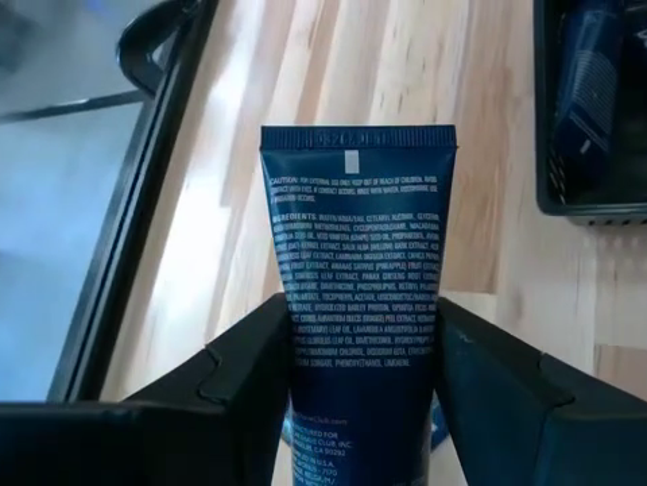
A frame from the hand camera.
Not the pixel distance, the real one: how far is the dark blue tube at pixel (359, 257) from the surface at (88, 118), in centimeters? It comes to 250.1 centimeters.
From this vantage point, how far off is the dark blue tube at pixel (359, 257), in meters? Close to 0.091 meters.
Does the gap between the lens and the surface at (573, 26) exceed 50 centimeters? no
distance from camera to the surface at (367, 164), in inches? 3.8 inches, roughly.
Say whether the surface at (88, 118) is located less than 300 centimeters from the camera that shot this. yes
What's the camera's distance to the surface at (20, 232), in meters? 2.115 meters or so.
